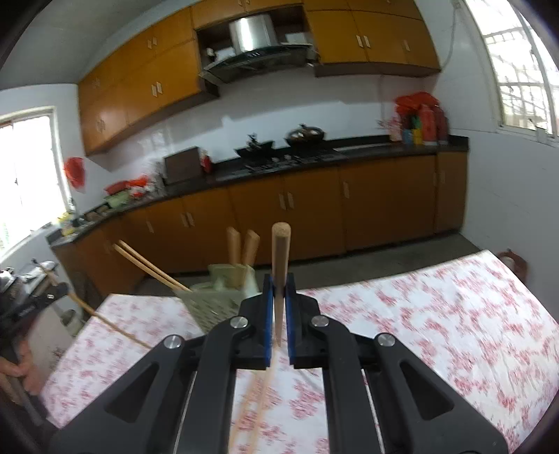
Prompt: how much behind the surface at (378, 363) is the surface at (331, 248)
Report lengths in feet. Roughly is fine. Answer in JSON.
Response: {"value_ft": 5}

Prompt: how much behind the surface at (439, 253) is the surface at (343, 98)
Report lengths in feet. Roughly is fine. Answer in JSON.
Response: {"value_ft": 1}

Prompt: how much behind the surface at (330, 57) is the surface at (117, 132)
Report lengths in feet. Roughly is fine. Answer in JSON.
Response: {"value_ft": 1}

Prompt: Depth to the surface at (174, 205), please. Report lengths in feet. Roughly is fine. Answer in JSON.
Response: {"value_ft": 5}

